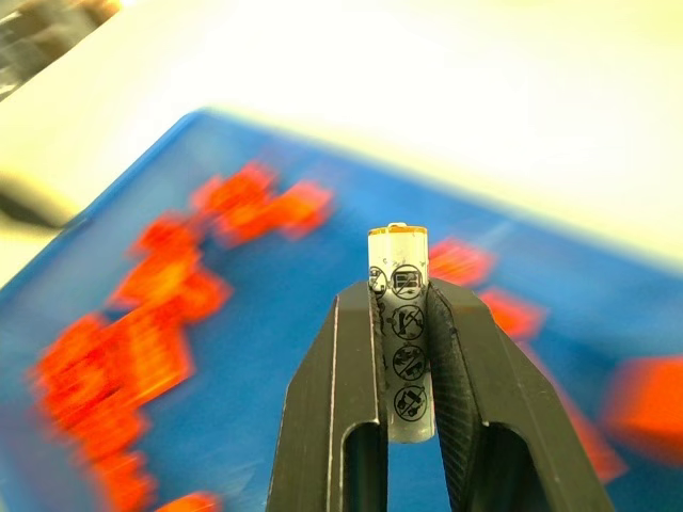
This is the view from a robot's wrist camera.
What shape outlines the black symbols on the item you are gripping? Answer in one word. Circles
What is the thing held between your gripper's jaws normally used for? It is a battery, used to supply electrical power to small devices.
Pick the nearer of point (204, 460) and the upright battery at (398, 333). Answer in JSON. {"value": "upright battery at (398, 333)"}
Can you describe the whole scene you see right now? My dark gripper jaws are holding a small whitish battery with an orange top end. Behind it is a blurry blue tray or bin with a number of orange-red pieces scattered in it. The surface beyond the tray is very bright and pale.
